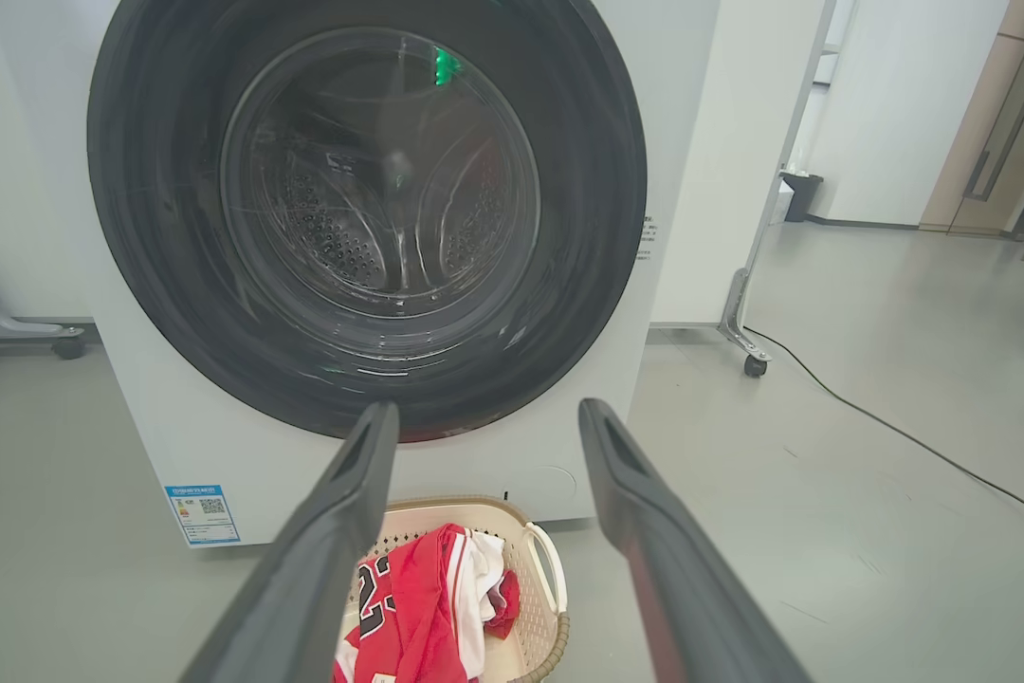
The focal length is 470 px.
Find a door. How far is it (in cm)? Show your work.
Position in the image: (157, 236)
Edges: (100, 221), (640, 221)
Span in the image = 640 - 100 = 540 px
Real span ≈ 42.4 cm
Depth = focal length * real span / span in the image = 470 * 42.4 / 540 = 36.9 cm
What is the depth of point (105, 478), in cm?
66.6
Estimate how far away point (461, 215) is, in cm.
45.3
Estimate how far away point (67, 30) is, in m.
0.30
